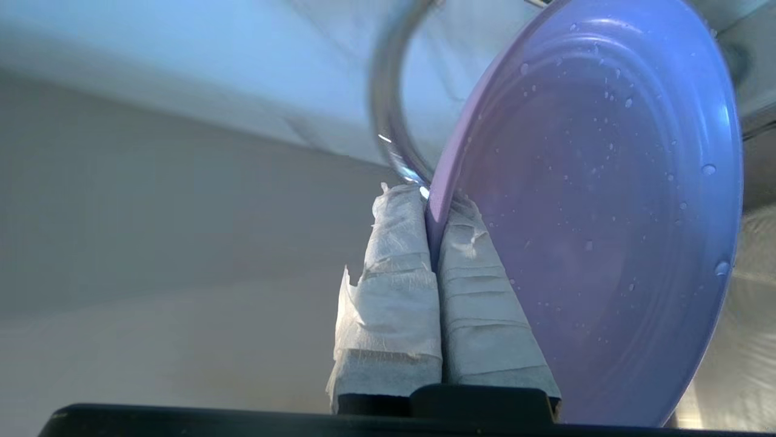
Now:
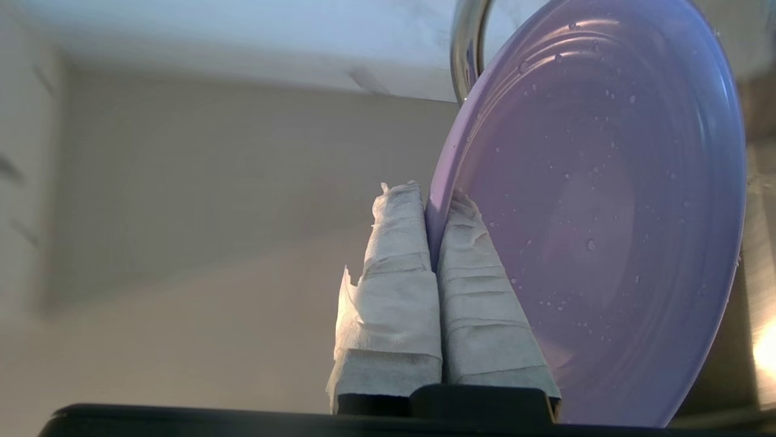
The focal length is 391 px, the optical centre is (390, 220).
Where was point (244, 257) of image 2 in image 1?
[141, 303]
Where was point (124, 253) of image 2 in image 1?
out of view
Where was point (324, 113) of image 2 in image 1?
[258, 160]
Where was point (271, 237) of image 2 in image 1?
[178, 283]
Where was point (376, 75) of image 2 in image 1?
[315, 128]
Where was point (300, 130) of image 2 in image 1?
[230, 174]
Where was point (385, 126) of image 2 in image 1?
[321, 180]
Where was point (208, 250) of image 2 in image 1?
[99, 292]
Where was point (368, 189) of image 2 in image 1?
[297, 240]
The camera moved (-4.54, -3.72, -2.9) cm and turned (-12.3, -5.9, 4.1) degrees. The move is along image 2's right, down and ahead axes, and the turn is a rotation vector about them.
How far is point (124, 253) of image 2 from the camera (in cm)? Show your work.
In image 1: out of view, so can't triangulate
Depth ≈ 50.9 cm
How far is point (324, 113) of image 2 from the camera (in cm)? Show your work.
In image 1: (258, 160)
Lens distortion: small
With the camera's turn undone = (258, 160) rotated by (12.3, 5.9, -4.1) degrees = (289, 82)
Parallax in x = 289 - 324 = -35 px
Pixels from centre = 289 - 390 = -101 px
Depth = (focal length * move right - pixels from centre * move ahead) / parallax = (391 * (-4.54) - (-101) * (-2.9)) / (-35) = (-1775.14 - 292.9) / (-35) = -2068.04 / (-35) = 59.1 cm
